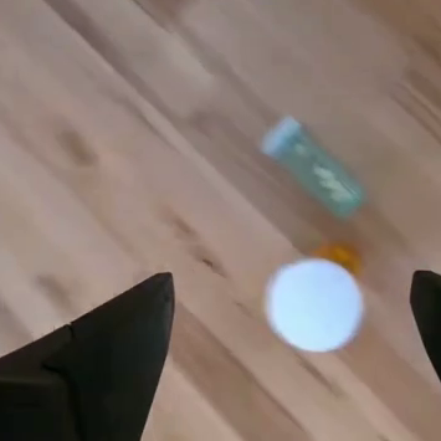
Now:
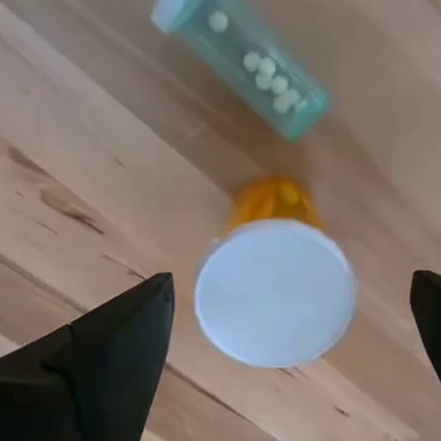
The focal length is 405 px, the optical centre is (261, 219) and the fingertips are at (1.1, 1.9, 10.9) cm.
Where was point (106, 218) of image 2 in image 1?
[226, 266]
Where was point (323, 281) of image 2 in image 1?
[341, 295]
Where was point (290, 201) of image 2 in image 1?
[342, 259]
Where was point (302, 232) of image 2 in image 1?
[330, 265]
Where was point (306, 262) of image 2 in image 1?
[331, 283]
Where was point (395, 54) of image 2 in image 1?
[411, 168]
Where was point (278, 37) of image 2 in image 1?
[335, 158]
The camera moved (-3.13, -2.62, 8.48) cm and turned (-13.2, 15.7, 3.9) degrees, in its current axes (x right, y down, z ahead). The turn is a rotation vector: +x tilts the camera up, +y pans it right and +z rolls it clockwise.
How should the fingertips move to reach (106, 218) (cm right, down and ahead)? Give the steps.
Match in image 1: (226, 266)
Lens distortion: small
With the camera's turn undone = (226, 266) rotated by (13.2, -15.7, -3.9) degrees = (108, 178)
Disparity in y = 178 - 218 = -40 px
Pixels from centre = 178 - 219 = -41 px
Depth = (focal length * move down - pixels from centre * move ahead) / disparity = (405 * (-2.62) - (-41) * 8.48) / (-40) = (-1061.1 - (-347.68)) / (-40) = -713.42 / (-40) = 17.8 cm
Right of the camera = (x - centre x) * depth / focal length = (106 - 261) * 17.8 / 405 = -6.8 cm
Down from the camera = (y - centre y) * depth / focal length = (218 - 219) * 17.8 / 405 = 0.0 cm
From the fingertips = (right, down, depth) - fingertips = (-6.8, 0.0, 17.8) - (1.1, 1.9, 10.9) = (-7.9, -1.9, 6.9) cm
Between the fingers? no
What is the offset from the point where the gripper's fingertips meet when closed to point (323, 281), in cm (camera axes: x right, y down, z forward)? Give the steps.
Match in image 1: (341, 295)
Lens distortion: small
With the camera's turn undone = (341, 295) rotated by (13.2, -15.7, -3.9) degrees = (230, 198)
Disparity in x = 230 - 323 = -93 px
Pixels from centre = 230 - 261 = -31 px
Depth = (focal length * move right - pixels from centre * move ahead) / disparity = (405 * (-3.13) - (-31) * 8.48) / (-93) = (-1267.65 - (-262.88)) / (-93) = -1004.77 / (-93) = 10.8 cm
Right of the camera = (x - centre x) * depth / focal length = (323 - 261) * 10.8 / 405 = 1.7 cm
Down from the camera = (y - centre y) * depth / focal length = (281 - 219) * 10.8 / 405 = 1.7 cm
From the fingertips = (right, down, depth) - fingertips = (1.7, 1.7, 10.8) - (1.1, 1.9, 10.9) = (0.6, -0.2, -0.1) cm
Between the fingers? yes
